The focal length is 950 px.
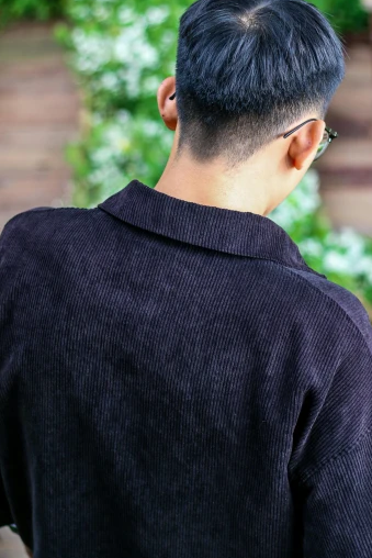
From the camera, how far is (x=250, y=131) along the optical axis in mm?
924

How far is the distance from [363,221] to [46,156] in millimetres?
1394

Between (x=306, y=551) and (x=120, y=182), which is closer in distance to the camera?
(x=306, y=551)

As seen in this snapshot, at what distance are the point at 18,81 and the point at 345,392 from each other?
12.7 ft

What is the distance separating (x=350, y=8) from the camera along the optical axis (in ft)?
15.8

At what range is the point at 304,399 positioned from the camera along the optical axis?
0.89m

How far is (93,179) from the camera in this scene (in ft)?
11.6

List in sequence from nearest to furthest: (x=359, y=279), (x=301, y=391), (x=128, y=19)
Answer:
(x=301, y=391) < (x=359, y=279) < (x=128, y=19)

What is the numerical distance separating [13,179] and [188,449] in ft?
10.5

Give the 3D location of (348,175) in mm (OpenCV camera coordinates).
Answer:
(693, -442, 4018)

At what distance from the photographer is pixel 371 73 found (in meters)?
4.57

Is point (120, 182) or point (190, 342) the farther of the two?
point (120, 182)

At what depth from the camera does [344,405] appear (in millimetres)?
892

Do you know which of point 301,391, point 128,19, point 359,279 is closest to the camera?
point 301,391

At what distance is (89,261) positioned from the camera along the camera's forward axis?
0.95 m

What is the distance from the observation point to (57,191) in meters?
3.92

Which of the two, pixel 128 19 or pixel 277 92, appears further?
pixel 128 19

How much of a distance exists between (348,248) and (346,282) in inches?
9.9

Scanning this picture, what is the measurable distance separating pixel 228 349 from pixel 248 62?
28 cm

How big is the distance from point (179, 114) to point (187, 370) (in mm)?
258

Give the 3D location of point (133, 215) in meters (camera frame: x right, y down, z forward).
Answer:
(-0.05, -0.06, 0.95)

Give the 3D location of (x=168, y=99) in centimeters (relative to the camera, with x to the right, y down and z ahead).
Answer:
(-2, -20, 104)

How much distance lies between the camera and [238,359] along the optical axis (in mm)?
892
